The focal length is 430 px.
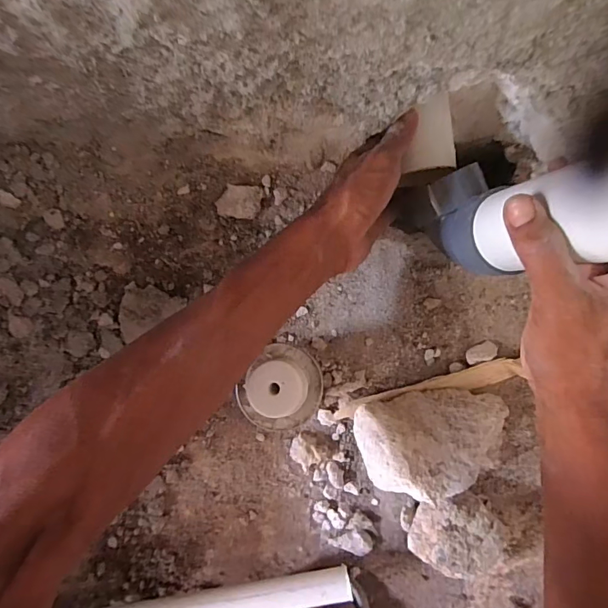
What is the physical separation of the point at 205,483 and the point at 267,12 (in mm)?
402

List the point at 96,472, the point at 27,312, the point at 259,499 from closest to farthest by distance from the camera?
the point at 96,472 → the point at 27,312 → the point at 259,499

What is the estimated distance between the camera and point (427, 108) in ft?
1.11

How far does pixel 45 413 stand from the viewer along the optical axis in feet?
0.74

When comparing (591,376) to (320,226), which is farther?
(320,226)

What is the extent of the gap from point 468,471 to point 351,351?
142mm

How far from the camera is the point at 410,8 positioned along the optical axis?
0.678 ft

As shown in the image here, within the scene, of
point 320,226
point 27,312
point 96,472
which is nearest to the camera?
point 96,472

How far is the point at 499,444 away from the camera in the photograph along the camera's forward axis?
42.2 centimetres

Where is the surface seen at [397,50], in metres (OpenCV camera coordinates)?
(0.055, -0.149, 0.249)

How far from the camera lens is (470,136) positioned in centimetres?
40.8

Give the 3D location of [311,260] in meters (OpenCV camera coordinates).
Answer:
(0.005, -0.030, 0.297)

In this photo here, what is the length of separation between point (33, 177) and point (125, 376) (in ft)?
0.73

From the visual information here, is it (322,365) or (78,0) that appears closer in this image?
(78,0)

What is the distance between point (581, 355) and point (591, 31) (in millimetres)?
185

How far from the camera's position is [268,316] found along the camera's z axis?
0.936 feet

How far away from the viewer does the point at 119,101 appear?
0.29 metres

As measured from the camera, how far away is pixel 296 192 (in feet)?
1.24

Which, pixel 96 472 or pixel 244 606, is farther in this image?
pixel 244 606

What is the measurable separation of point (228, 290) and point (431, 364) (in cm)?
23.4

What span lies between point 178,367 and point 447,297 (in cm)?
26.2

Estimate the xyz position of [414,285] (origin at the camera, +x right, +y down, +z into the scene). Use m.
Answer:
(0.104, -0.018, 0.403)

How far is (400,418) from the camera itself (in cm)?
38.2
